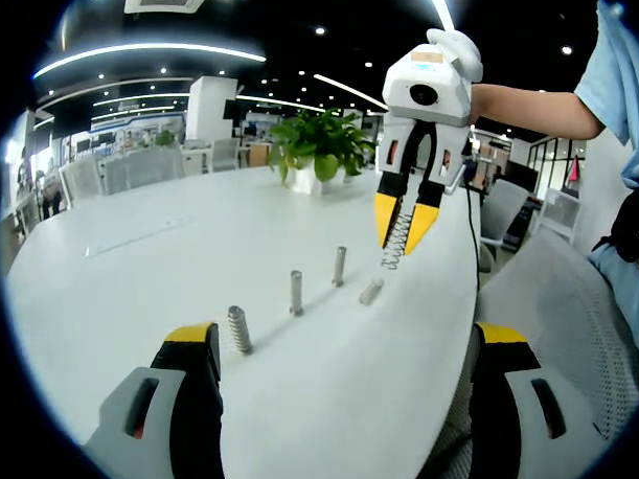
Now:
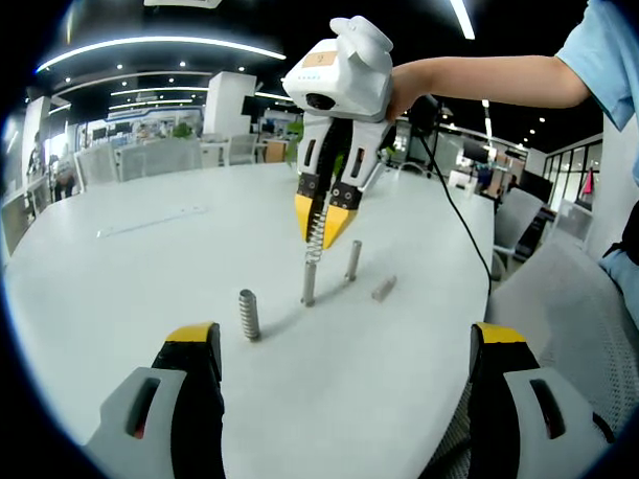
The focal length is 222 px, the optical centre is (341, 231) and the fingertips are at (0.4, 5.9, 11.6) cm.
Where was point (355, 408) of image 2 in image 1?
[349, 412]
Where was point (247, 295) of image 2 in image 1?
[235, 312]
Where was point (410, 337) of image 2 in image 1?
[400, 339]
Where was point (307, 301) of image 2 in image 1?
[296, 310]
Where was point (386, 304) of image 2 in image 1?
[374, 308]
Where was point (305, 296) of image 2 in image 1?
[293, 305]
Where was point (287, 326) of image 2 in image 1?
[276, 337]
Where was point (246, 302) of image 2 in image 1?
[235, 318]
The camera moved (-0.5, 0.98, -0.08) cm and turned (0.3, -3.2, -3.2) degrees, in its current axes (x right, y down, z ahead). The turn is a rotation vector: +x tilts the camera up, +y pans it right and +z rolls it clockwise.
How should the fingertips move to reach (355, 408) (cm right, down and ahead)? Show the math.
Match in image 1: (349, 412)
Lens distortion: too large to triangulate
Estimated depth: about 13.6 cm
Right of the camera: about 1.1 cm
Down from the camera: about 14.3 cm
From the fingertips = (right, down, depth) - fingertips = (1.1, 14.3, 13.6) - (0.4, 5.9, 11.6) = (0.7, 8.4, 2.0) cm
Between the fingers? no
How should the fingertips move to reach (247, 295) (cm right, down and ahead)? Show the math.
Match in image 1: (235, 312)
Lens distortion: too large to triangulate
Estimated depth: about 16.4 cm
Right of the camera: about -7.6 cm
Down from the camera: about 5.2 cm
From the fingertips = (right, down, depth) - fingertips = (-7.6, 5.2, 16.4) - (0.4, 5.9, 11.6) = (-8.0, -0.7, 4.8) cm
Between the fingers? no
